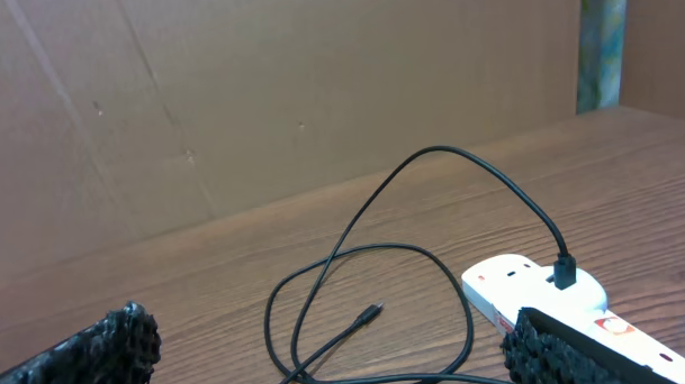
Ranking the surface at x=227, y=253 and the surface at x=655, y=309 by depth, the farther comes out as the surface at x=227, y=253.
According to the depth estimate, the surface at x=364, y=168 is 0.64 m from the camera.
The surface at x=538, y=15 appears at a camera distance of 0.57 m.
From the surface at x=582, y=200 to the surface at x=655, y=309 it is 0.17 m.
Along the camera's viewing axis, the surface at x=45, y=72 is 0.52 m out.
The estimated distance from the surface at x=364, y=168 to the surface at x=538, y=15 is 0.36 m.
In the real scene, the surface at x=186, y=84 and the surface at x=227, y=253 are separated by 0.26 m, point to point.
